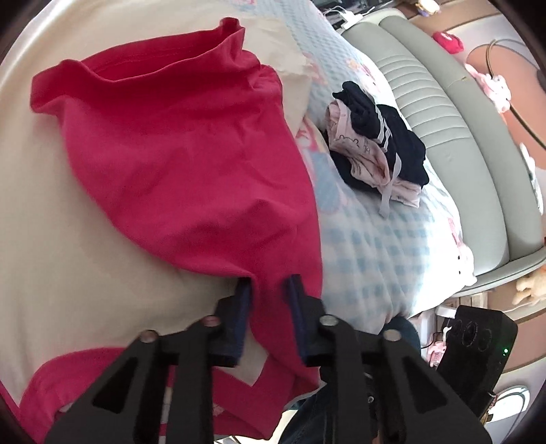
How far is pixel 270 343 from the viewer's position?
0.380 feet

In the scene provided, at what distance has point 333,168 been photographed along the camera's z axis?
0.228 meters

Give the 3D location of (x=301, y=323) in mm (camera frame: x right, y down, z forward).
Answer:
(13, 39, 79)

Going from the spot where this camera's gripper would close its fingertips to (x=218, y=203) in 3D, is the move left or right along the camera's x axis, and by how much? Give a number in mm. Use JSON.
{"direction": "left", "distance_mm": 27}

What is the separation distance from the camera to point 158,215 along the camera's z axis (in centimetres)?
10.1

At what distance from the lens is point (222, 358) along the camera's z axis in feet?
0.210

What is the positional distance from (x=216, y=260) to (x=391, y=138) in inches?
10.71

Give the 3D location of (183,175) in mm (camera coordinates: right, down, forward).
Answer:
(-49, -31, 113)

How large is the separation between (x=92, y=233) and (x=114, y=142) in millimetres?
54

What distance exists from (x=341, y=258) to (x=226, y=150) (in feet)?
0.443

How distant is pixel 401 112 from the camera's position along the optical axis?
63.2 centimetres

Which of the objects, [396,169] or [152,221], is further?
[396,169]

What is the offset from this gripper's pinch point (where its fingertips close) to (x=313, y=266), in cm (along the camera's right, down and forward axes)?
(2.9, -1.0, 0.3)

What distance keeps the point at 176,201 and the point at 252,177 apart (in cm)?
5.2

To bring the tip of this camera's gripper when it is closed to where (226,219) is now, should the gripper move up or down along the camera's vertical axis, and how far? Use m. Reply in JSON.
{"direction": "up", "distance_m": 0.040}

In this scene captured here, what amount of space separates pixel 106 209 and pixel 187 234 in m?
0.051

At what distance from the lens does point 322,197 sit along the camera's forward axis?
0.202 meters

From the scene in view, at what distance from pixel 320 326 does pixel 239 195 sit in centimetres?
8.5

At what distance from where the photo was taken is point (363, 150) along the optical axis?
0.234 metres

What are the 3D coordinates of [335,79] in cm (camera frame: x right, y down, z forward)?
(15.1, -33.2, 36.9)

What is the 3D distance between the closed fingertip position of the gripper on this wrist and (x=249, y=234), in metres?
0.036

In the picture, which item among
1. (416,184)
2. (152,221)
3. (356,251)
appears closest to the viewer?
(152,221)

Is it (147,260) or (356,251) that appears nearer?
(147,260)

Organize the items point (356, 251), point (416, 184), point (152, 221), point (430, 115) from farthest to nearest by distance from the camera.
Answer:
point (430, 115)
point (416, 184)
point (356, 251)
point (152, 221)

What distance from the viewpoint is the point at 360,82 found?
435 millimetres

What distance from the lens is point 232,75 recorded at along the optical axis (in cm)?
12.9

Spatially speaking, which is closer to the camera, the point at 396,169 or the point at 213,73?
the point at 213,73
